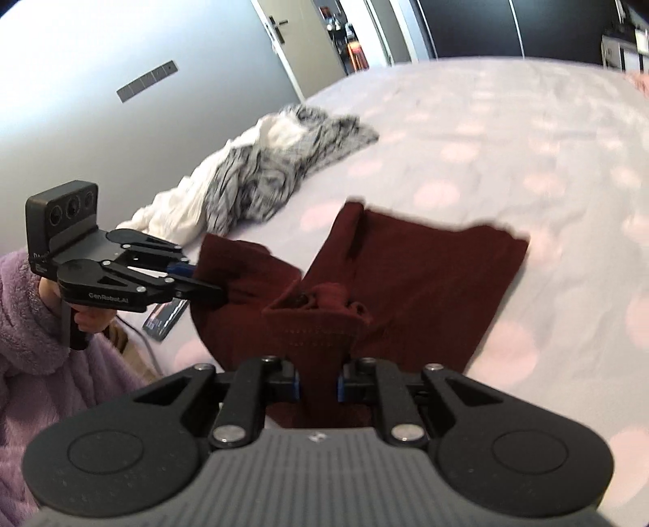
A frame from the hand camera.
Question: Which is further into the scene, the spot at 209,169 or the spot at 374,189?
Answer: spot at 209,169

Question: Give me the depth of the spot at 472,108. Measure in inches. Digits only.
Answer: 25.0

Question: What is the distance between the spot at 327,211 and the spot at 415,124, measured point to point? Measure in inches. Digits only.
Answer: 14.8

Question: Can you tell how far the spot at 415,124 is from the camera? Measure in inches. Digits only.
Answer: 25.9

